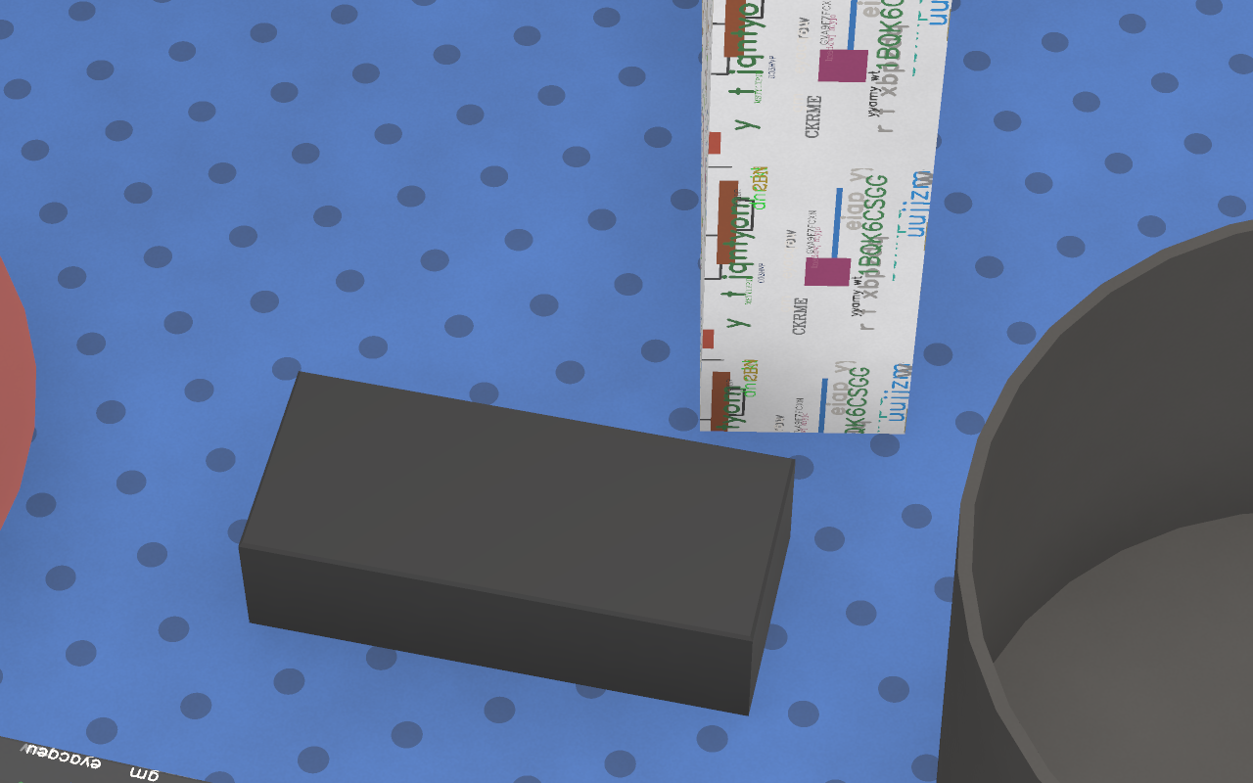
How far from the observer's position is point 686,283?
945 millimetres

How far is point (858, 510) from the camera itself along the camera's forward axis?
0.902 m

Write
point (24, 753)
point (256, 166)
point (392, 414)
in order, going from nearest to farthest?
point (24, 753)
point (392, 414)
point (256, 166)

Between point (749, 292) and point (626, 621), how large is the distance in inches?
3.44

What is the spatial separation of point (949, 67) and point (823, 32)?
0.201 m

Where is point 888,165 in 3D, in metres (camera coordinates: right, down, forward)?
(0.060, -0.052, 0.832)

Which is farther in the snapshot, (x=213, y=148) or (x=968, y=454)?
(x=213, y=148)

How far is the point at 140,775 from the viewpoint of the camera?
593 mm

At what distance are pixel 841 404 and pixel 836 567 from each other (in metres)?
0.043

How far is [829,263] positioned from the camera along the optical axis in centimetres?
86.1

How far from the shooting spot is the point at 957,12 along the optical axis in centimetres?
100.4

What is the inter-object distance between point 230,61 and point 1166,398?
292mm

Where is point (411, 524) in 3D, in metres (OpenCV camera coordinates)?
(-0.051, 0.032, 0.857)

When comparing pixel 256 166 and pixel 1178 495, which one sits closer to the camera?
pixel 1178 495

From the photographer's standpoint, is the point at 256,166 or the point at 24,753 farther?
the point at 256,166

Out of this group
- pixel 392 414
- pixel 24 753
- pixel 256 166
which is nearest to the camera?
pixel 24 753

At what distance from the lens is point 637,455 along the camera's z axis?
86.9 centimetres

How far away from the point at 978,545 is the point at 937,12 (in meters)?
0.118

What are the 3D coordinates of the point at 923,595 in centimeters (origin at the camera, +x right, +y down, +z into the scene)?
(7.3, 5.0, 88.7)

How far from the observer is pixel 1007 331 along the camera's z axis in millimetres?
936

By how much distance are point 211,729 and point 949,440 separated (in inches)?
7.89

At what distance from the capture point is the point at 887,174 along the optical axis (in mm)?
834

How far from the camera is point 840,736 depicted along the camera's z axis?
2.829ft
